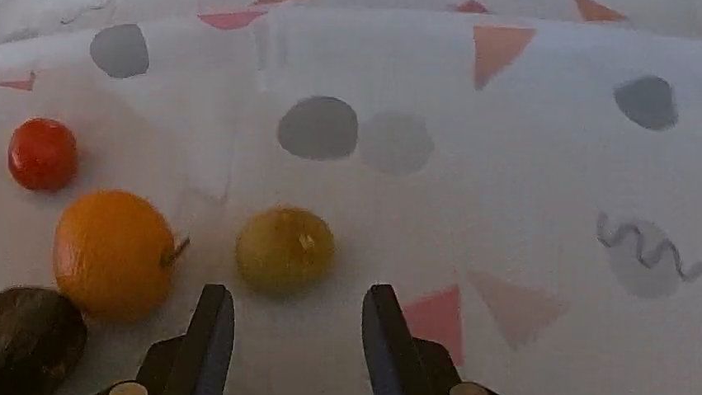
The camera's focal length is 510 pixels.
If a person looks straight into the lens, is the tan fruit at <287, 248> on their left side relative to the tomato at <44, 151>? yes
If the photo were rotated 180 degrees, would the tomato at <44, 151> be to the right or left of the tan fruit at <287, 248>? right
